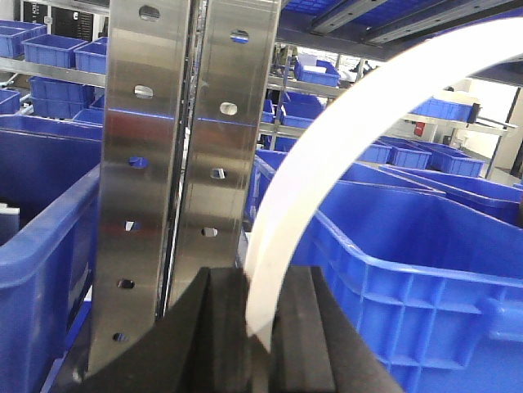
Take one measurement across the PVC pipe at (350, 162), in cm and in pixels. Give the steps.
Actual size ≈ 8.2 cm
Opposite edges: (247, 278), (473, 25)
Apparent size = √((473 - 247)² + (278 - 25)²) = 339 px
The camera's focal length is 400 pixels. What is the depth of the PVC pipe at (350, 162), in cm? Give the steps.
Distance = focal length × actual size / apparent size = 400 × 8.2 / 339 = 9.7 cm
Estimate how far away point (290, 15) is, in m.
0.970
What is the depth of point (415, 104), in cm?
9.1
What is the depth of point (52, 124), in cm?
94.8
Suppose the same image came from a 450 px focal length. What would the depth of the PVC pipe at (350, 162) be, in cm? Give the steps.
Distance = focal length × actual size / apparent size = 450 × 8.2 / 339 = 10.9 cm
